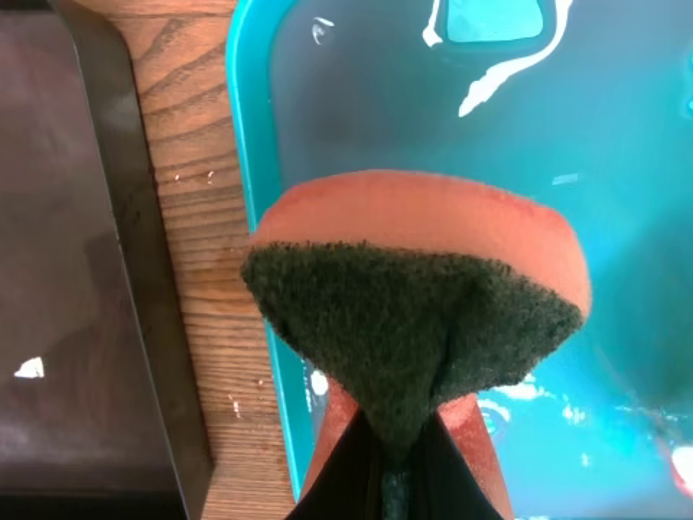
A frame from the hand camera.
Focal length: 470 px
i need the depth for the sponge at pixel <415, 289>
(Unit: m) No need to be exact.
Somewhere near 0.07 metres.
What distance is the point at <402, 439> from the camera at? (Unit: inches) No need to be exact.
Depth: 3 inches.
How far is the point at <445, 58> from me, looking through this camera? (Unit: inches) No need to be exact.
Estimated at 7 inches.
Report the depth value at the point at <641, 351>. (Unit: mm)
It's roughly 213 millimetres from the lens.
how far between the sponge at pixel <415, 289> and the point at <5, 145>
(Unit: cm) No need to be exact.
Close to 23 centimetres.
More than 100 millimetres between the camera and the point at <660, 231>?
yep
